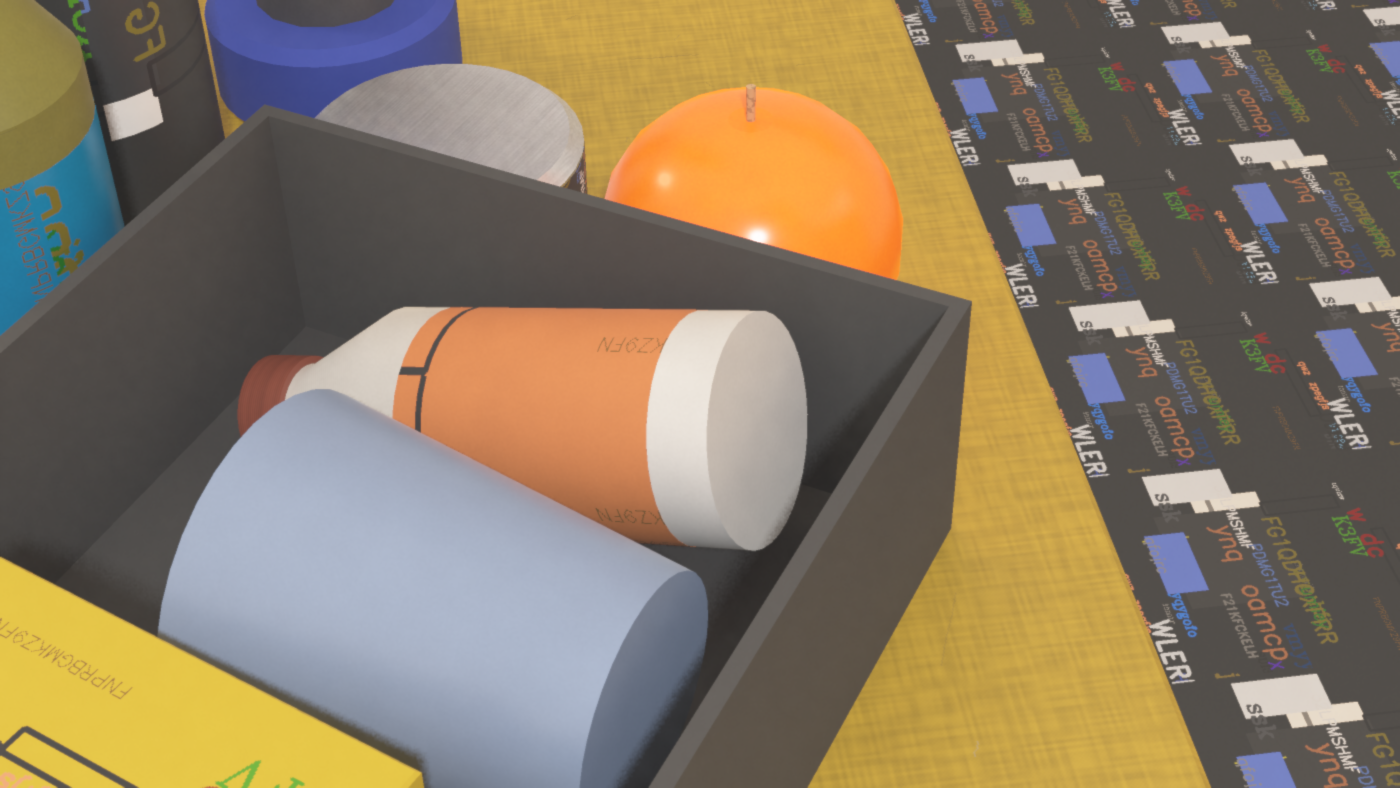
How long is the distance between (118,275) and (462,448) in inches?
3.91

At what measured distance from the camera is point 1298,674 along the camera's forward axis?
174.1 centimetres

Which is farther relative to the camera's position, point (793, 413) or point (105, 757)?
point (793, 413)

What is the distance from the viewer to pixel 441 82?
0.639 m

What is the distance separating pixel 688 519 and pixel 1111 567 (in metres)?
0.121

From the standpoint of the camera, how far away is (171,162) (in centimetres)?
59.7

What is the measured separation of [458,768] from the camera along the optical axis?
42.3 centimetres

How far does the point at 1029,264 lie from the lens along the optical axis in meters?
2.163

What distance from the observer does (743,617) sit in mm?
515

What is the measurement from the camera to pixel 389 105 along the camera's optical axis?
630mm

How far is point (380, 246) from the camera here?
0.567 m

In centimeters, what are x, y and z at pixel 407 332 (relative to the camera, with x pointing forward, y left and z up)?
(51.0, 7.1, 1.5)

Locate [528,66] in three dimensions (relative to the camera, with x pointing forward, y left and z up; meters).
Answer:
(0.710, 0.058, 0.111)

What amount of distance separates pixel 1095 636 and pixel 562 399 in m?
0.144

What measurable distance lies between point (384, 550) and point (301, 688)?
3.3 centimetres

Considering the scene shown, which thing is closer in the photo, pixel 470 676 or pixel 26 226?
pixel 470 676

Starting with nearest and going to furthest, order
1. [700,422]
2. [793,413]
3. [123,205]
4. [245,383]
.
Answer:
[700,422] → [793,413] → [245,383] → [123,205]

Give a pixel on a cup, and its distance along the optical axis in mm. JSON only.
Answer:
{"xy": [434, 605], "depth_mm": 420}
